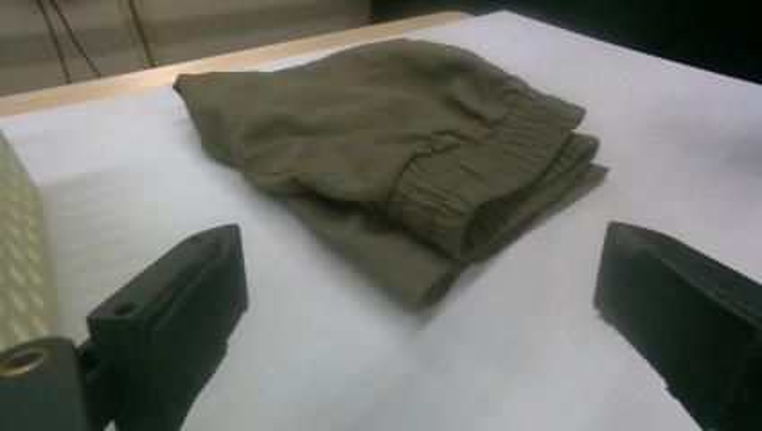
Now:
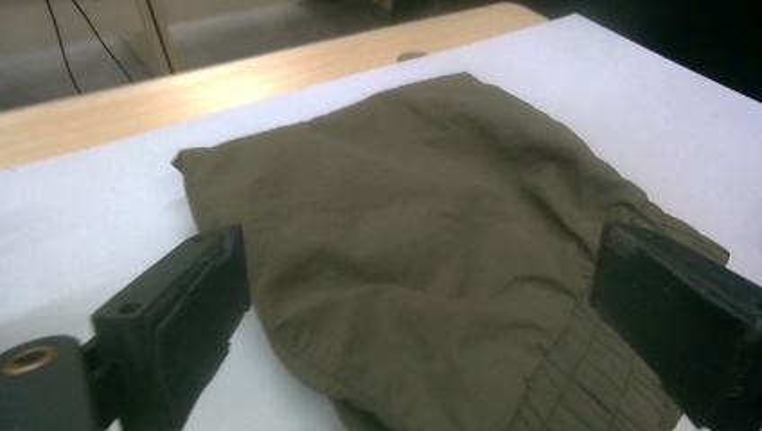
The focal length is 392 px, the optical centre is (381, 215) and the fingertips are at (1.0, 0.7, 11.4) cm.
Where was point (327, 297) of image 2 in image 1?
[284, 140]
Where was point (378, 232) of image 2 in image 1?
[325, 113]
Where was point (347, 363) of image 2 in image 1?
[295, 165]
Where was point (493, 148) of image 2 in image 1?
[418, 74]
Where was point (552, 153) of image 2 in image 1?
[457, 66]
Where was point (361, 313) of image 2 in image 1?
[307, 145]
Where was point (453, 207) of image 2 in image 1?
[385, 105]
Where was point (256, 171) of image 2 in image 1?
[234, 83]
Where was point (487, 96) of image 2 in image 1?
[415, 43]
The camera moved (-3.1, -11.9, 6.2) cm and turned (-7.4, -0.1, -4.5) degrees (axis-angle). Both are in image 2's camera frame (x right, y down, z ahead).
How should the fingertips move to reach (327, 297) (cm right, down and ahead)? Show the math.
Match in image 1: (284, 140)
Lens distortion: small
Without the rotation = (284, 140) rotated by (7.4, 0.1, 4.5) degrees = (290, 78)
Shift in y = 78 - 297 = -219 px
Pixels from centre = 78 - 215 = -137 px
Depth = (focal length * move down - pixels from centre * move ahead) / shift = (392 * (-11.9) - (-137) * 6.2) / (-219) = (-4664.8 - (-849.4)) / (-219) = -3815.4 / (-219) = 17.4 cm
Right of the camera = (x - centre x) * depth / focal length = (327 - 381) * 17.4 / 392 = -2.4 cm
Down from the camera = (y - centre y) * depth / focal length = (297 - 215) * 17.4 / 392 = 3.6 cm
Offset = (right, down, depth) - fingertips = (-2.4, 3.6, 17.4) - (1.0, 0.7, 11.4) = (-3.4, 2.9, 6.0) cm
Between the fingers? no
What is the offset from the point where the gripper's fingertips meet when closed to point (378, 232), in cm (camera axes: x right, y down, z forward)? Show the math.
Match in image 1: (325, 113)
Lens distortion: small
Without the rotation = (325, 113) rotated by (7.4, 0.1, 4.5) degrees = (334, 52)
Shift in y = 52 - 232 = -180 px
Pixels from centre = 52 - 215 = -163 px
Depth = (focal length * move down - pixels from centre * move ahead) / shift = (392 * (-11.9) - (-163) * 6.2) / (-180) = (-4664.8 - (-1010.6)) / (-180) = -3654.2 / (-180) = 20.3 cm
Right of the camera = (x - centre x) * depth / focal length = (378 - 381) * 20.3 / 392 = -0.2 cm
Down from the camera = (y - centre y) * depth / focal length = (232 - 215) * 20.3 / 392 = 0.9 cm
Offset = (right, down, depth) - fingertips = (-0.2, 0.9, 20.3) - (1.0, 0.7, 11.4) = (-1.2, 0.2, 8.9) cm
Between the fingers? no
